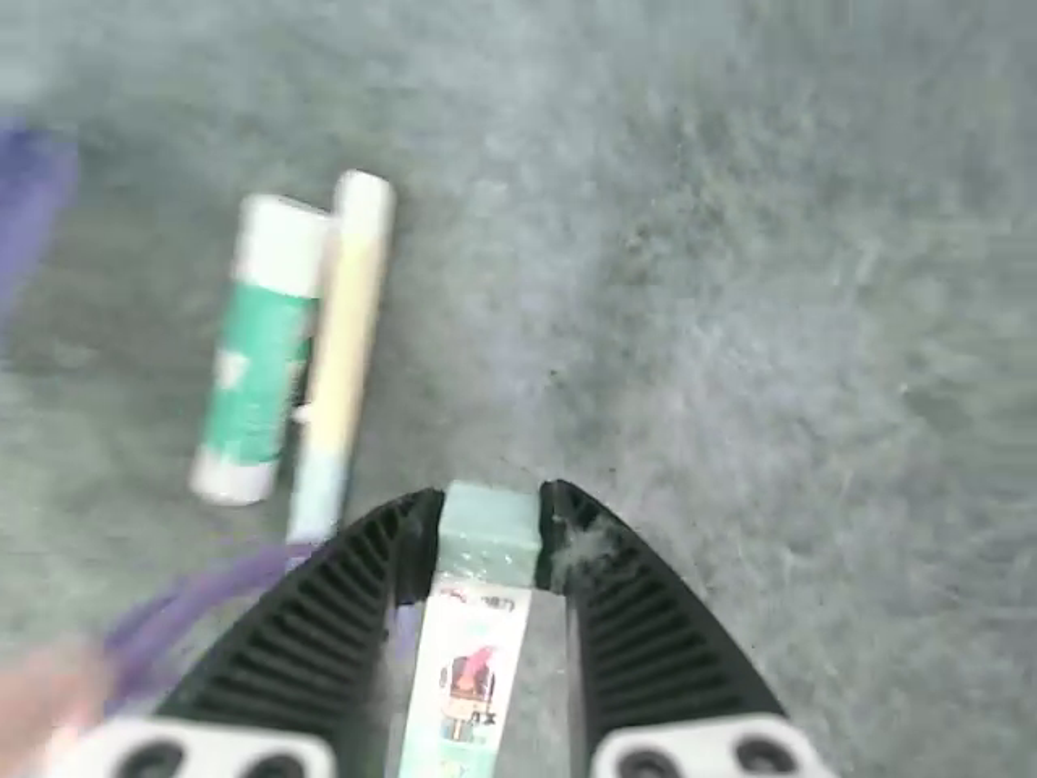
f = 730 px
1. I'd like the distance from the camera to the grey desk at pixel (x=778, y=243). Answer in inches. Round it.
7 inches
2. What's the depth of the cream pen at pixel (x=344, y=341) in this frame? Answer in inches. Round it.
7 inches
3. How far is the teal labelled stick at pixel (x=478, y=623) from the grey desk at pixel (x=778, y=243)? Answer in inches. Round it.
5 inches
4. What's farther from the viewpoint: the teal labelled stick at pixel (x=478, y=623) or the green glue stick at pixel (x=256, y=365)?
the green glue stick
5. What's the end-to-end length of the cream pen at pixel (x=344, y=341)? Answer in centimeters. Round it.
10 centimeters
